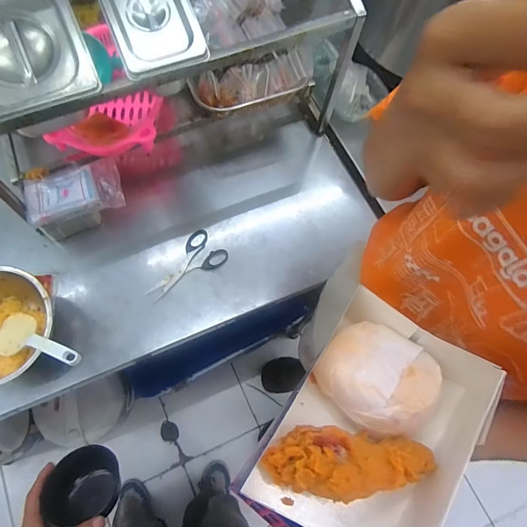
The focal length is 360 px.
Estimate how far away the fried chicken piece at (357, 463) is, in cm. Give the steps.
Edges: (268, 447), (431, 472)
Actual size across the view ≈ 11.1 cm
Size in pixels = sqrt((431 - 268)^2 + (472 - 447)^2) = 165 px
Distance from the camera = focal length * actual size / size in pixels = 360 * 11.1 / 165 = 24.2 cm
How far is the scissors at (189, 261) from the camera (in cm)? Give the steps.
Edges: (208, 233), (147, 295)
Actual size across the view ≈ 14.9 cm
Size in pixels = sqrt((208 - 147)^2 + (295 - 233)^2) = 87 px
Distance from the camera = focal length * actual size / size in pixels = 360 * 14.9 / 87 = 61.7 cm
